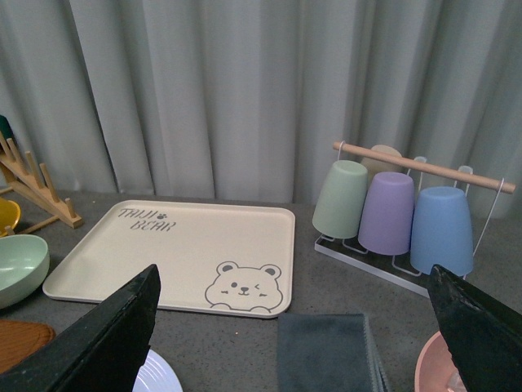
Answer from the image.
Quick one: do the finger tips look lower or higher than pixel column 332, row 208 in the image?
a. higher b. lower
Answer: b
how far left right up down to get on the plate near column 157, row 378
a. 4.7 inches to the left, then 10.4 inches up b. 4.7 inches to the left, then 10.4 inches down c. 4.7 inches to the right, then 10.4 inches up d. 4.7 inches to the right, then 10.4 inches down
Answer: b
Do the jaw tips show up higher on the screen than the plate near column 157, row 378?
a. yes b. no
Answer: a
